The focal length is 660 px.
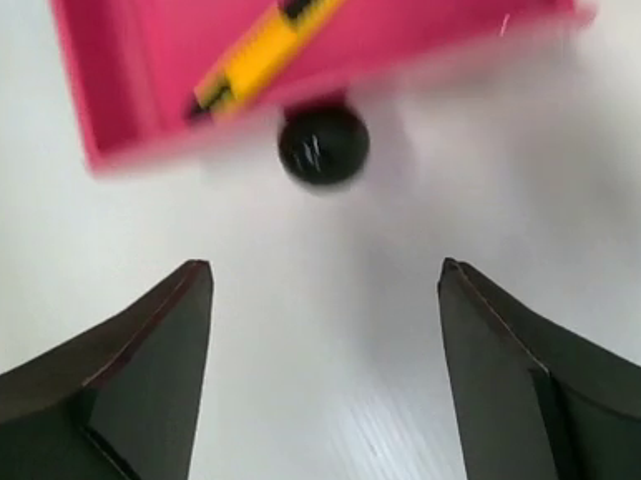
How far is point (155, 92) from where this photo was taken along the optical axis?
0.243m

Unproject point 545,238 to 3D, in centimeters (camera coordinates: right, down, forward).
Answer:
(8.8, -0.1, 25.3)

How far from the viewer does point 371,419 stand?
28.0 centimetres

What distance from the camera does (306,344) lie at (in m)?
0.293

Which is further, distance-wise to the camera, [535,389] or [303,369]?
[303,369]

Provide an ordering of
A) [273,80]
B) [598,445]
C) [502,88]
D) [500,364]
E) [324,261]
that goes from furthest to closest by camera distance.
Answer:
1. [324,261]
2. [502,88]
3. [273,80]
4. [500,364]
5. [598,445]

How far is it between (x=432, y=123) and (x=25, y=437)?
23.1 cm

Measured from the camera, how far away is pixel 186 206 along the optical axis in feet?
1.044

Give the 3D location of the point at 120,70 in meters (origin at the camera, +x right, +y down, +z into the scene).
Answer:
(-0.074, -0.063, 0.238)

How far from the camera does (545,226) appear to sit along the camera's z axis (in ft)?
0.829

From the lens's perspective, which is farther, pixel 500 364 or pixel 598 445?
pixel 500 364

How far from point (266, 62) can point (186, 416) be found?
0.136 meters

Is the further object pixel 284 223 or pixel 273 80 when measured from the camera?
pixel 284 223

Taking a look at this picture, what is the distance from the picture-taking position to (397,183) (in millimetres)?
277

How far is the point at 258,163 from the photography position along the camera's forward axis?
302 mm

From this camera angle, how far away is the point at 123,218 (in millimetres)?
336

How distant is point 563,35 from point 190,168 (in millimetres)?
179

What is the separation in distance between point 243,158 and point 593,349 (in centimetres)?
23.0

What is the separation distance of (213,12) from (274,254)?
0.113 metres

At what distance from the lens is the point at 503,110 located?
0.260m

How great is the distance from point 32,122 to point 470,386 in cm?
32.4

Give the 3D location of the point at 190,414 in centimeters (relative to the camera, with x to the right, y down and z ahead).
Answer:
(-2.6, 3.5, 13.5)

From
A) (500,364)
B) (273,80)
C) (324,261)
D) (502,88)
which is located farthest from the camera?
(324,261)
